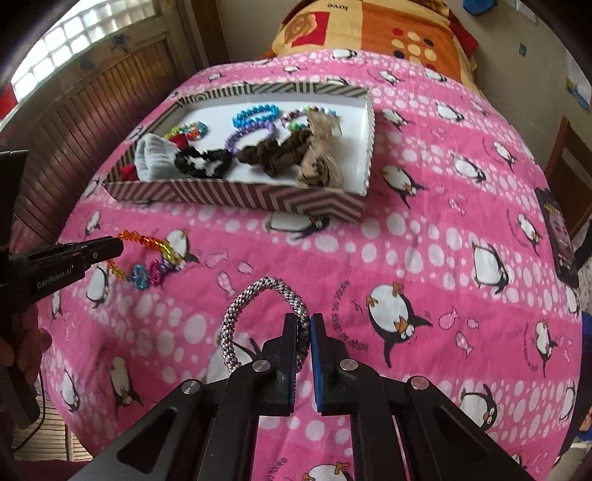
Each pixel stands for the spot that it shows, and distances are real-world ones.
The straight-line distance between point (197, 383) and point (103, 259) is 17.3cm.
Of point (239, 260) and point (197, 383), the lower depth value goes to point (197, 383).
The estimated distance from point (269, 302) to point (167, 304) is 9.0cm.
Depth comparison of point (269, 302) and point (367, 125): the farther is point (367, 125).
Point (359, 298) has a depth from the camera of 15.9cm.
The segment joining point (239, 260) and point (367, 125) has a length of 21.6cm.
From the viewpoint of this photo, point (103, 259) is 15.2cm away.
